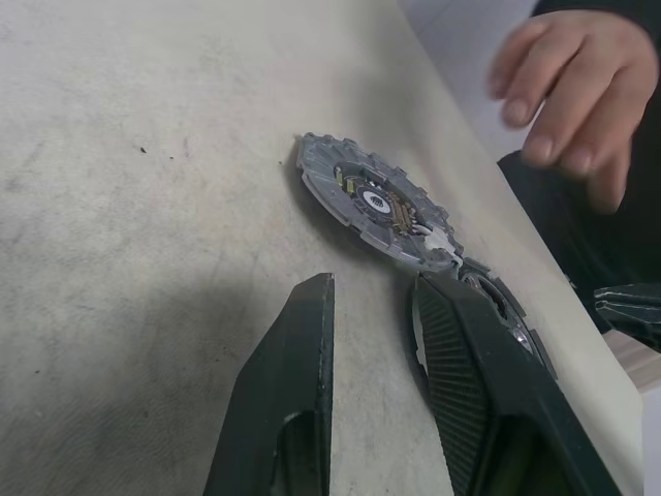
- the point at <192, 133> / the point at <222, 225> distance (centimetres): 4.0
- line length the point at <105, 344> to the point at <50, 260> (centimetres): 2.4
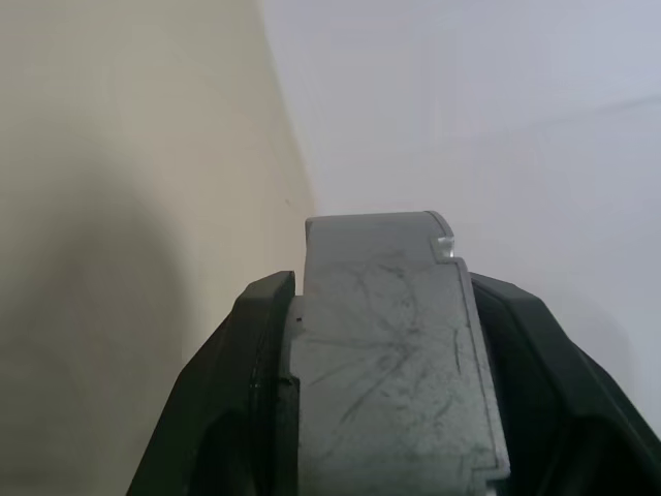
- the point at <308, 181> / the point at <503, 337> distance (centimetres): 45.5
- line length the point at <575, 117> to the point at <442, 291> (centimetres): 51.6
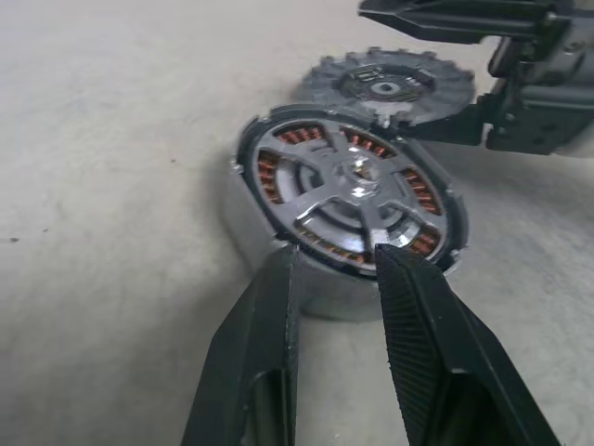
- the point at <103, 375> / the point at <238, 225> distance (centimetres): 5.6
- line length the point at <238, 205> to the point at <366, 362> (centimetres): 6.1
